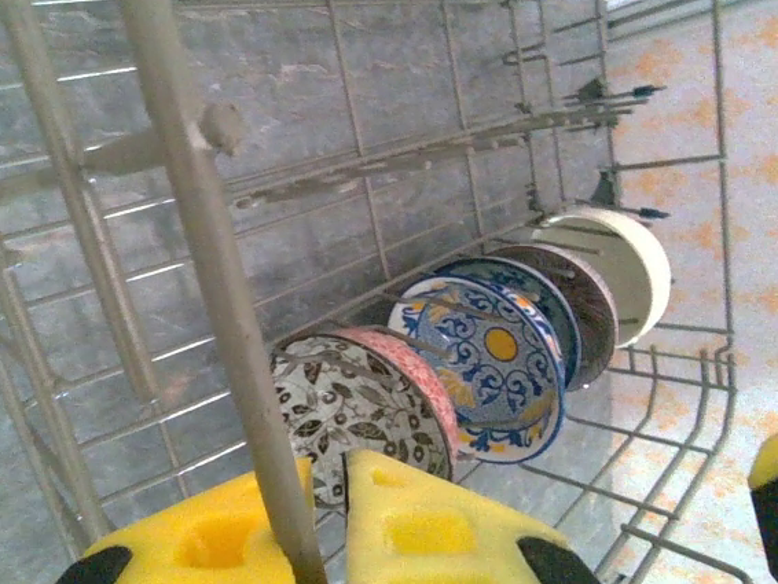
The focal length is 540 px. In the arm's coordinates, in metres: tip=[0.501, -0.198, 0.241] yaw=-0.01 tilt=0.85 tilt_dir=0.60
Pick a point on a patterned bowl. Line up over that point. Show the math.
Patterned bowl: at (330, 403)
Where the gripper would land: (37, 355)
Gap right in the image ≈ 0.128 m
Gap up in the image ≈ -0.035 m
Image right, in the arm's axes = (cos(yaw), sin(yaw)) = (cos(-0.01), sin(-0.01)) = (1.000, -0.010)
Image up, in the arm's axes = (-sin(yaw), cos(yaw)) = (0.010, 1.000)
Move = gap right × image right + gap up × image up = 0.128 × (1.000, -0.010) + (-0.035) × (0.010, 1.000) = (0.128, -0.036) m
New position = tip + move = (0.501, -0.198) + (0.128, -0.036) = (0.629, -0.234) m
Length of the move = √(0.128² + (-0.036)²) = 0.133 m
Lined up before the move (within 0.02 m)? 0.133 ≥ 0.02, so no
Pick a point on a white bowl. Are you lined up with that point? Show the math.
White bowl: at (627, 254)
Where the gripper would land: (37, 355)
Gap right in the image ≈ 0.375 m
Gap up in the image ≈ 0.046 m
Image right, in the arm's axes = (cos(yaw), sin(yaw)) = (cos(-0.01), sin(-0.01)) = (1.000, -0.010)
Image up, in the arm's axes = (-sin(yaw), cos(yaw)) = (0.010, 1.000)
Move = gap right × image right + gap up × image up = 0.375 × (1.000, -0.010) + 0.046 × (0.010, 1.000) = (0.375, 0.042) m
New position = tip + move = (0.501, -0.198) + (0.375, 0.042) = (0.876, -0.156) m
Length of the move = √(0.375² + 0.042²) = 0.377 m
Lined up (within 0.02 m)? 0.377 ≥ 0.02, so no
